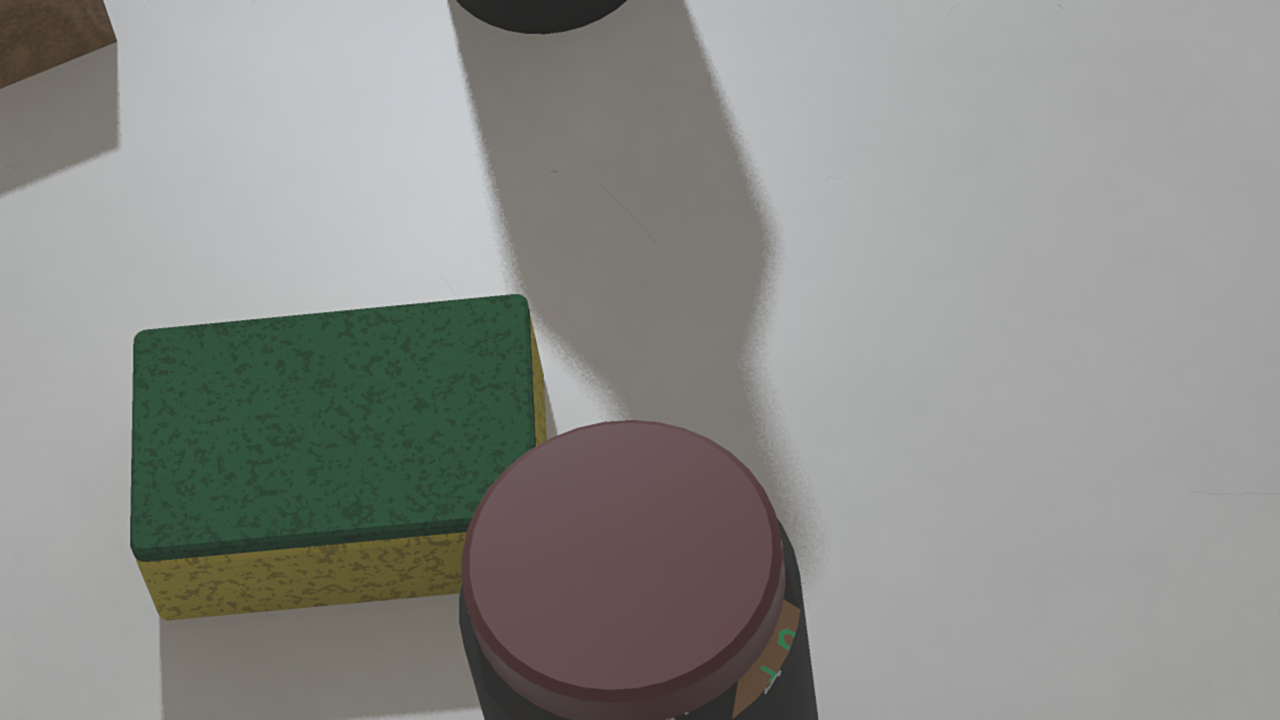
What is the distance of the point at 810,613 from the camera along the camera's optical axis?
3.212ft

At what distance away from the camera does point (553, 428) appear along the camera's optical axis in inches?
39.92

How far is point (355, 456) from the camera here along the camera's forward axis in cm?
97.2

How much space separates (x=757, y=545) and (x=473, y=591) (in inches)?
2.40

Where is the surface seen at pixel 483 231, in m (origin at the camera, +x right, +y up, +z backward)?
(-0.041, 0.034, -1.048)

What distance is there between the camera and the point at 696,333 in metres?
1.025

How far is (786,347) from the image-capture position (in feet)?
3.347

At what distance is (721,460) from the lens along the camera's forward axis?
2.821ft

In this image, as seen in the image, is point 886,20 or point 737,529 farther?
point 886,20

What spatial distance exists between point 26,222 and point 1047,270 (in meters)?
0.270

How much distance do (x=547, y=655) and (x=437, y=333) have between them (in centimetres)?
16.7

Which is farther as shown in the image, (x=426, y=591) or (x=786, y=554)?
(x=426, y=591)

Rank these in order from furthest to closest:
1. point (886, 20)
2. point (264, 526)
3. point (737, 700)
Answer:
point (886, 20) → point (264, 526) → point (737, 700)

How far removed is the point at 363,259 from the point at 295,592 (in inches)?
4.13

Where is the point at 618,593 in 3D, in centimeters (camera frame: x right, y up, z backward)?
(-0.5, -4.9, -84.5)

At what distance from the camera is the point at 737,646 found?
837mm

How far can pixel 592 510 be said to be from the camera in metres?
0.856

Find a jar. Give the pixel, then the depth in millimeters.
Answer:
(633,585), 846 millimeters
